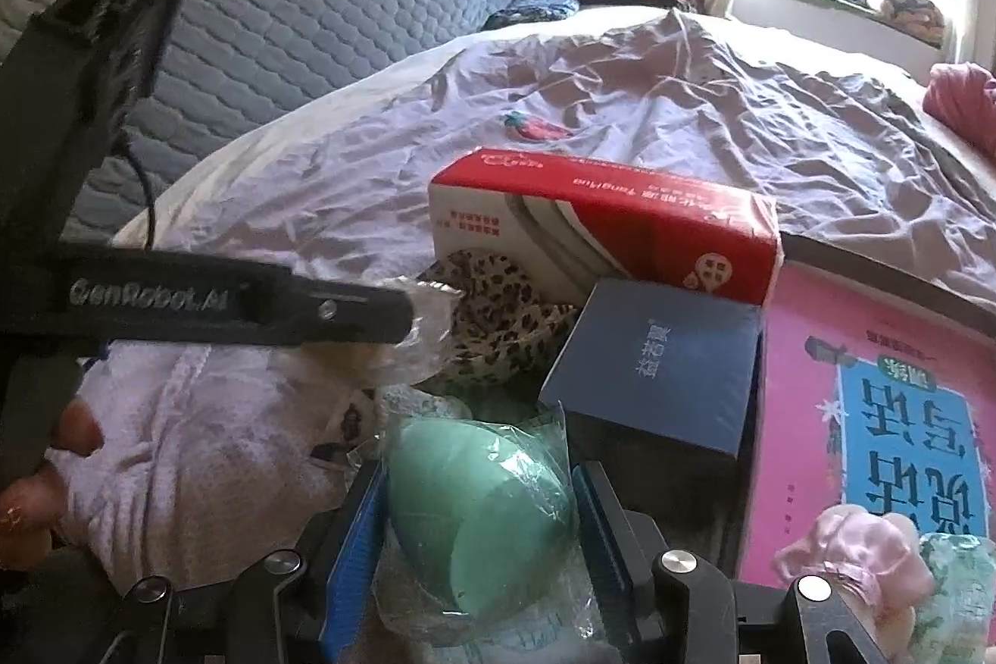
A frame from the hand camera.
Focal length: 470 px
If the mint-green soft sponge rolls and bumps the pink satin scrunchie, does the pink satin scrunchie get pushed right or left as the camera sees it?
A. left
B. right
B

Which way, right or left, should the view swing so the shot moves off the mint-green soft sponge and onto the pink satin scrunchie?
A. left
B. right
B

